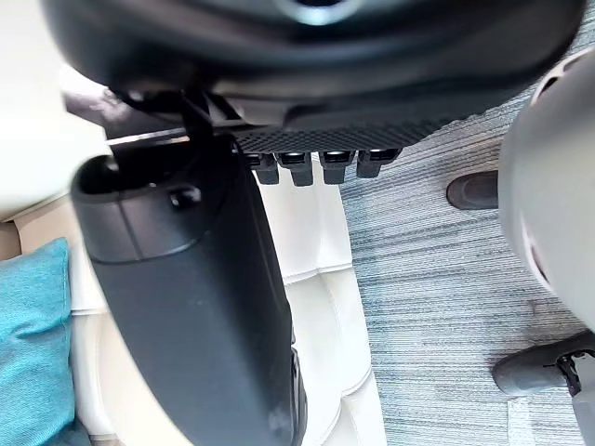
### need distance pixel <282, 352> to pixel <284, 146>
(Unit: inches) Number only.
2.0

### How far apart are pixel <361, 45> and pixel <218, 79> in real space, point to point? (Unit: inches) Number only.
0.9

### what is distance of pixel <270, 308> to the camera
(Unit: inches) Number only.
2.4

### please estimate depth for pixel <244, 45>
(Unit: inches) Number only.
1.6

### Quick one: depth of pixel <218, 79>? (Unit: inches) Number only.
1.8

